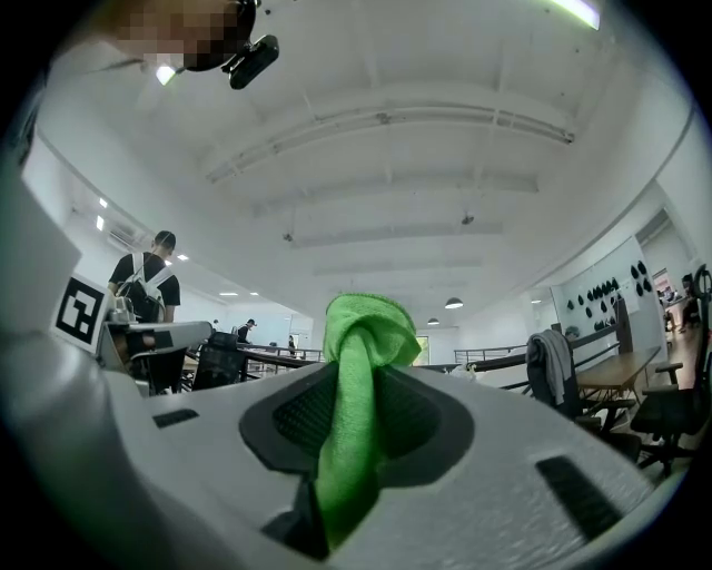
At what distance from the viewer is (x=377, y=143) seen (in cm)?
198.8

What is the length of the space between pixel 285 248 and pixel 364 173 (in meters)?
3.183

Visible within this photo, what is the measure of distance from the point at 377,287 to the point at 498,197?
15.397 feet

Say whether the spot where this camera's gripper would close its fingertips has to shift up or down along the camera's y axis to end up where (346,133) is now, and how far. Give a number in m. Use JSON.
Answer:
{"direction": "up", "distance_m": 1.936}

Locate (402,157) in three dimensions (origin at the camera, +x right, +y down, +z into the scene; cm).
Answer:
(68.8, -191.6, 220.6)

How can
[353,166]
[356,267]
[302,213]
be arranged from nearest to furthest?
[353,166] → [302,213] → [356,267]

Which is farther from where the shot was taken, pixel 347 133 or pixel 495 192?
pixel 495 192

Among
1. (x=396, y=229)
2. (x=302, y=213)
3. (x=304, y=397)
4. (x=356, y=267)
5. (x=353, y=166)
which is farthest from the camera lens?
(x=356, y=267)

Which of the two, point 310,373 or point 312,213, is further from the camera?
point 312,213

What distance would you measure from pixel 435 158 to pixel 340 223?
2307 millimetres

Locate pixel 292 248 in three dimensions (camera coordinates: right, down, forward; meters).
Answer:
(-1.870, -0.920, 4.536)

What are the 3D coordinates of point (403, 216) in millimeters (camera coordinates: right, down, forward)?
(994, -1412, 3456)

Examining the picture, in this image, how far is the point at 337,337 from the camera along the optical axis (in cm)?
10.2

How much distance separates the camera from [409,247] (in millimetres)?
4341

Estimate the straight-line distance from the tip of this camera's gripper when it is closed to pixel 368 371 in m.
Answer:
0.018

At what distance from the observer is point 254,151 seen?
182.6 cm

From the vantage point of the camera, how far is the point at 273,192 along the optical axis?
107.83 inches

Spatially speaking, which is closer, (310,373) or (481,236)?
(310,373)

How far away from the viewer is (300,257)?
4.909m

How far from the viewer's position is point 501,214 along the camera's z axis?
296.1 cm

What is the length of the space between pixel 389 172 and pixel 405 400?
3.069 m

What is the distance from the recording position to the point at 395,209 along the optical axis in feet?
10.832

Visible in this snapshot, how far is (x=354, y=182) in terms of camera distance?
8.808 feet

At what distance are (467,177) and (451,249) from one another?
7.241 feet

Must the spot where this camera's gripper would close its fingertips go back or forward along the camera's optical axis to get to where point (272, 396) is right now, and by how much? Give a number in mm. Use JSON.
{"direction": "back", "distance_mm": 49}

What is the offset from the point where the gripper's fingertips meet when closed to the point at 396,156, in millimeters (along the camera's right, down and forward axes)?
(605, -1976, 2092)

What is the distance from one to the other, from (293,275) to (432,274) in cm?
463.3
